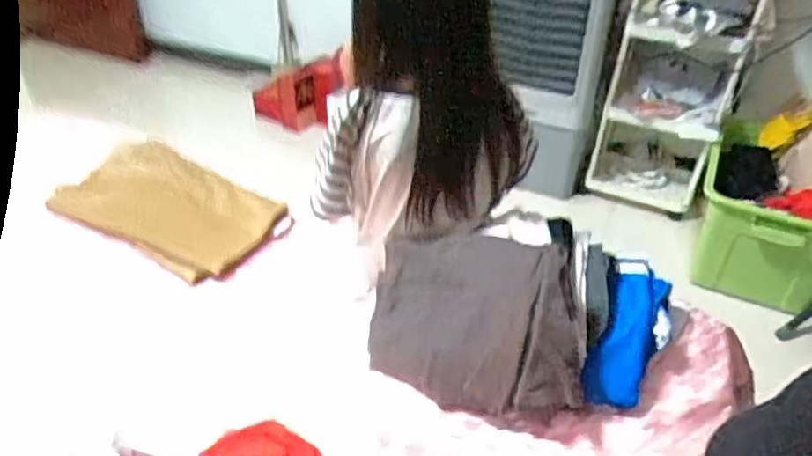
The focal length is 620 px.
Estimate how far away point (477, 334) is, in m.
0.834
